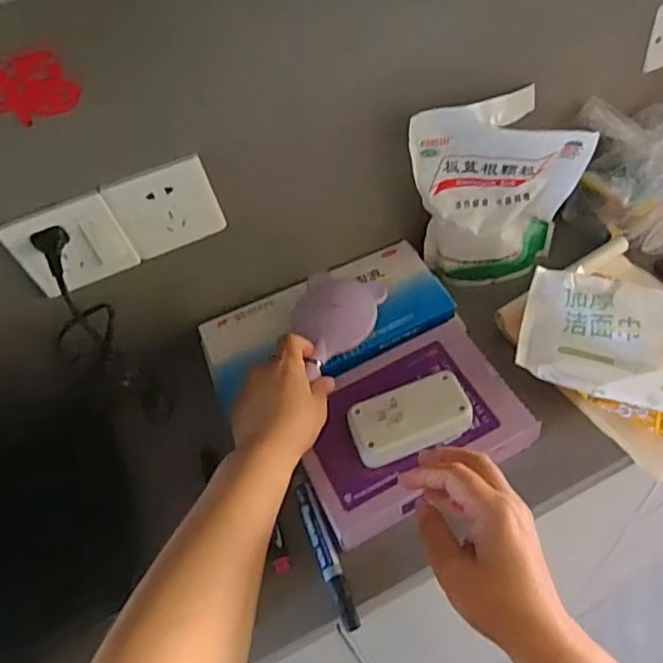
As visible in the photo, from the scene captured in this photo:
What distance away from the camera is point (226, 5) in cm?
67.5

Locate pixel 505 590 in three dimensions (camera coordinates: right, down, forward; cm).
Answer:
(10.6, 15.4, 35.9)

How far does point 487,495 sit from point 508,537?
27 mm

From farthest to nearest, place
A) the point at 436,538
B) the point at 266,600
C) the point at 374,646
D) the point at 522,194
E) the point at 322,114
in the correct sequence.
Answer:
the point at 374,646 → the point at 322,114 → the point at 522,194 → the point at 266,600 → the point at 436,538

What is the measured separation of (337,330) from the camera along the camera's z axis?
621 millimetres

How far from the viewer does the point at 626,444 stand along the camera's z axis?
1.903 feet

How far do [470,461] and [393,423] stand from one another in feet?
0.450

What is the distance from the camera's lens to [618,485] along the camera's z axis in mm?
1147

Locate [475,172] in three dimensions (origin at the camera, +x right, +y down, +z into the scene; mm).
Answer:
(158, -174, 625)

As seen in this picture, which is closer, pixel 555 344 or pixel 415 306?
pixel 555 344

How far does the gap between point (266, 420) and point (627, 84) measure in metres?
0.758

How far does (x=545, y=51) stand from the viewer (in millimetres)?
805

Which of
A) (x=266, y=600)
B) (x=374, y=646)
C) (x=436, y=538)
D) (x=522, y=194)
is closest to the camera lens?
(x=436, y=538)

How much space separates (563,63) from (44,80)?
701mm

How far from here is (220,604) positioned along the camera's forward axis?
1.243 ft

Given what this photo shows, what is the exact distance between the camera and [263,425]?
0.481m

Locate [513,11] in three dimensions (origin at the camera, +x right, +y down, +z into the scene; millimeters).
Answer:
(251, -440, 768)

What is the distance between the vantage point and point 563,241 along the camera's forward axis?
729mm

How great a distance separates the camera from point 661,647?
138.1 centimetres

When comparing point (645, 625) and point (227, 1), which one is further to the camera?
point (645, 625)

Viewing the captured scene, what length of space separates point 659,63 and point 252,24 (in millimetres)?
501

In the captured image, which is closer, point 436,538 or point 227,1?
point 436,538

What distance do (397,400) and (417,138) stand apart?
0.864ft
